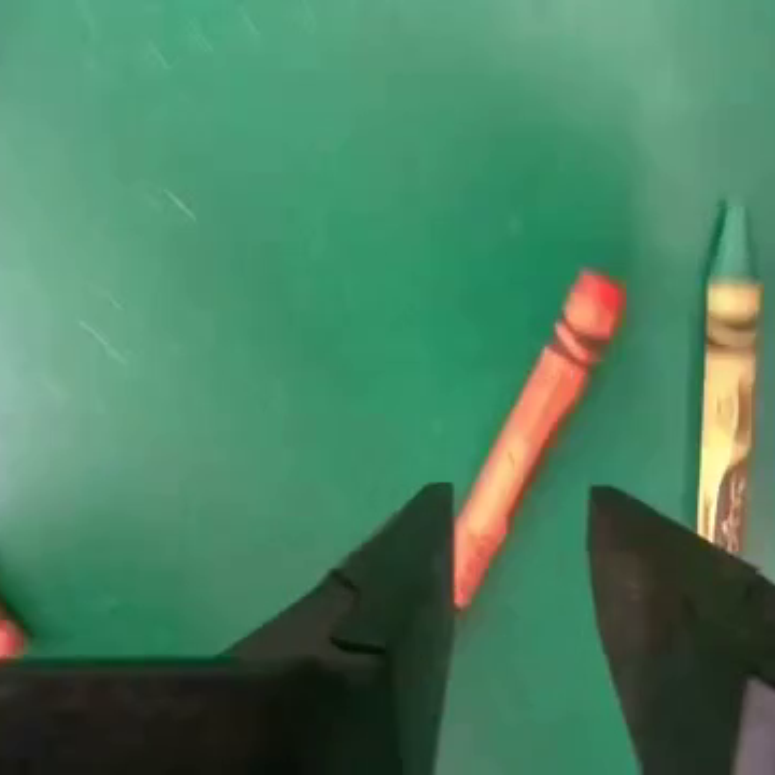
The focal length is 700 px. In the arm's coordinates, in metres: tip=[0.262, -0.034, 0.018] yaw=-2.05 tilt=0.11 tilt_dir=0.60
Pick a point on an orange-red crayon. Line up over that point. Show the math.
Orange-red crayon: pixel (545, 399)
Where the gripper would land: (526, 468)
Offset right in the picture ≈ 0.003 m
Offset up in the picture ≈ 0.014 m
Picture right, in the arm's axes = (cos(yaw), sin(yaw)) = (cos(-2.05), sin(-2.05)) = (-0.461, -0.887)
Picture up, in the arm's axes = (-sin(yaw), cos(yaw)) = (0.887, -0.461)
Move = offset right × picture right + offset up × picture up = 0.003 × (-0.461, -0.887) + 0.014 × (0.887, -0.461) = (0.011, -0.009) m
Goal = tip + move = (0.262, -0.034) + (0.011, -0.009) = (0.273, -0.043) m
Length of the move = √(0.011² + (-0.009)²) = 0.014 m
Lined up to begin with (within 0.02 m)? 0.014 < 0.02, so yes
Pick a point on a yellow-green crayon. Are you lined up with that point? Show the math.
Yellow-green crayon: pixel (728, 375)
Where the gripper would land: (526, 468)
Offset right in the picture ≈ 0.033 m
Offset up in the picture ≈ 0.018 m
Picture right, in the arm's axes = (cos(yaw), sin(yaw)) = (cos(-2.05), sin(-2.05)) = (-0.461, -0.887)
Picture up, in the arm's axes = (-sin(yaw), cos(yaw)) = (0.887, -0.461)
Move = offset right × picture right + offset up × picture up = 0.033 × (-0.461, -0.887) + 0.018 × (0.887, -0.461) = (0.001, -0.038) m
Goal = tip + move = (0.262, -0.034) + (0.001, -0.038) = (0.263, -0.072) m
Length of the move = √(0.001² + (-0.038)²) = 0.038 m
Lined up (within 0.02 m)? 0.038 ≥ 0.02, so no
